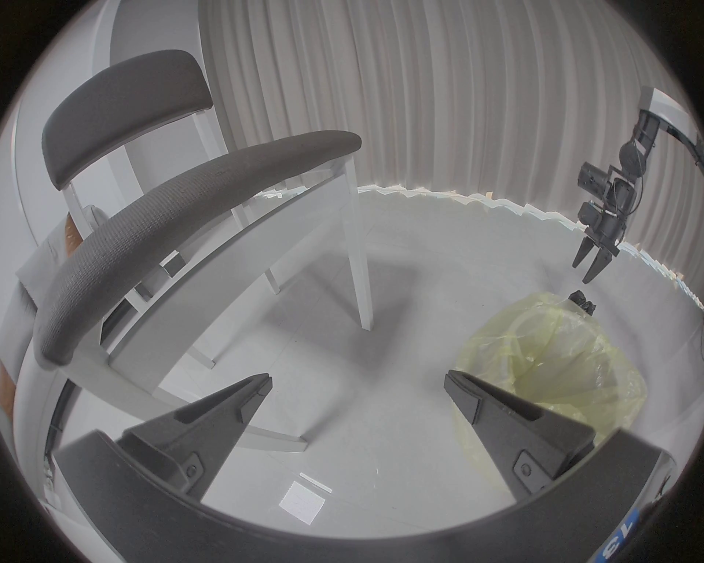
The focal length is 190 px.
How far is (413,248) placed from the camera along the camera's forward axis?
752 mm

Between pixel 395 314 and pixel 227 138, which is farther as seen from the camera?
pixel 227 138

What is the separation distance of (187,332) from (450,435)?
1.516 ft

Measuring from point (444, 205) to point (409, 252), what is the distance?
55.7 centimetres

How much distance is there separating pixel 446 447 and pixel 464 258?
618 mm

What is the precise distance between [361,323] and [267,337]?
28.8cm

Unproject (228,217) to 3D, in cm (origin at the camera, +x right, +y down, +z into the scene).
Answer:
(-113.4, -58.0, 148.8)

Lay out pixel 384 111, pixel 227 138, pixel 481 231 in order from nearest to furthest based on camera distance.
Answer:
pixel 481 231, pixel 384 111, pixel 227 138

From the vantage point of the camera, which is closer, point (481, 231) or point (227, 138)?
point (481, 231)

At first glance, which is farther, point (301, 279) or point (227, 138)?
point (227, 138)

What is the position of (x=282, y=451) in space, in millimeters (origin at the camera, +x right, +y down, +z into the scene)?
(-121, 291, 246)

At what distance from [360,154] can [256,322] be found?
1269mm

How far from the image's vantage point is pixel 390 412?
353 millimetres

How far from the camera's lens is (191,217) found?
0.260ft

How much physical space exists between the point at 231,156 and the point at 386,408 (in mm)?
469

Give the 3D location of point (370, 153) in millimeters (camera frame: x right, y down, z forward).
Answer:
(125, -900, 1177)

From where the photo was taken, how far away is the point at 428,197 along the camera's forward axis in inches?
45.25

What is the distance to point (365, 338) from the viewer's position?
49.5 cm

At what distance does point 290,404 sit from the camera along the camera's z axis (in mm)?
387

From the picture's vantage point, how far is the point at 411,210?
3.318ft

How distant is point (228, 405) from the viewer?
0.190 ft

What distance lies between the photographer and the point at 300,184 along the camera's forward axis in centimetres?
158.4

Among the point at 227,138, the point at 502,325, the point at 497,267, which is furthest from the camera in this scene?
the point at 227,138
